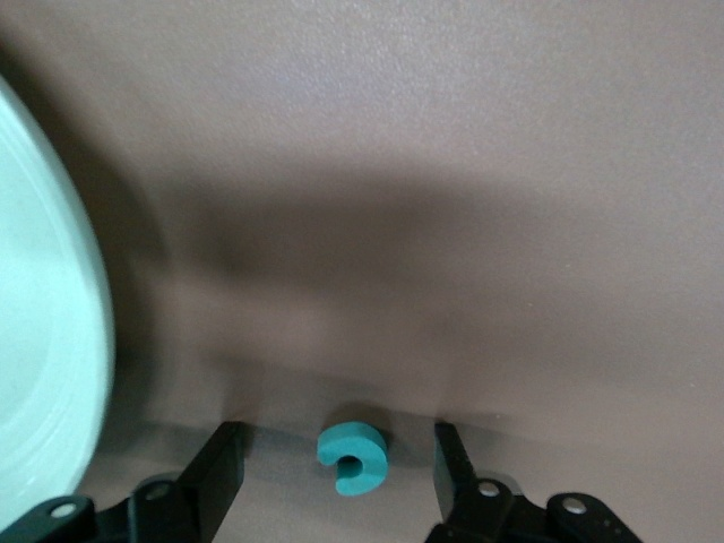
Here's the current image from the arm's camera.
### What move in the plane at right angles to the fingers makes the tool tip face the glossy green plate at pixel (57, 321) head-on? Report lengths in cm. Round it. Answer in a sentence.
For the TCP to aim directly at the glossy green plate at pixel (57, 321), the required in-plane correction is 8 centimeters to the left and 5 centimeters up.

